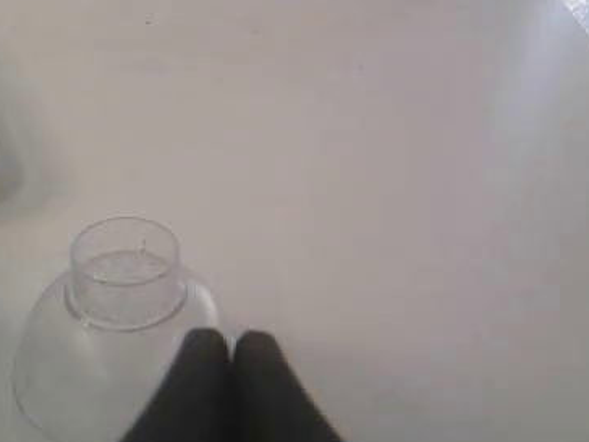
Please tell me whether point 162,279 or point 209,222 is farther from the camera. point 209,222
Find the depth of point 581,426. 33.8 centimetres
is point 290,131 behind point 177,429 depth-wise yes
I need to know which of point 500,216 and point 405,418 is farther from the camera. point 500,216
